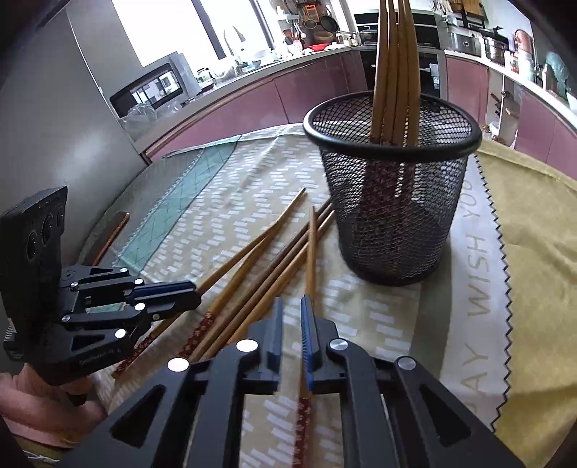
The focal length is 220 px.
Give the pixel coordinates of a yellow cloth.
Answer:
(534, 230)

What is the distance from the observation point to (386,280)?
13.0 centimetres

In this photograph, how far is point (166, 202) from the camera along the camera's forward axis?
0.987 feet

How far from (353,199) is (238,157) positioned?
0.842 ft

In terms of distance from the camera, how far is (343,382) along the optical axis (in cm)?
6.6

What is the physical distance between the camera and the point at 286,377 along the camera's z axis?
0.381 ft

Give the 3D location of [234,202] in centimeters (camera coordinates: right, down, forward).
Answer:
(-6.1, -5.2, 23.8)

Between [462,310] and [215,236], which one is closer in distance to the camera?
[462,310]

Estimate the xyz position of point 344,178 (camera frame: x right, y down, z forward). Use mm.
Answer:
(24, -31, 92)

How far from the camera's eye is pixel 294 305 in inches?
5.69

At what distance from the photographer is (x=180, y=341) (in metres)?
0.150

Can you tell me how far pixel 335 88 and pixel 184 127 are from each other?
136.6 centimetres

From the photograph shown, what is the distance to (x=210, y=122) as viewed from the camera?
0.665 meters

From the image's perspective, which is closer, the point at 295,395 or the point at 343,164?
the point at 343,164

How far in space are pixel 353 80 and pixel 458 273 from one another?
229.7cm

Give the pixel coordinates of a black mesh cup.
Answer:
[393,216]

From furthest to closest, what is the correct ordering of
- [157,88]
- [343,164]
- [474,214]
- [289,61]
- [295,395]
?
1. [289,61]
2. [157,88]
3. [474,214]
4. [295,395]
5. [343,164]

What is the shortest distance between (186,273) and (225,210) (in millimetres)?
83

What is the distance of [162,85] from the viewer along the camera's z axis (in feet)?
1.867
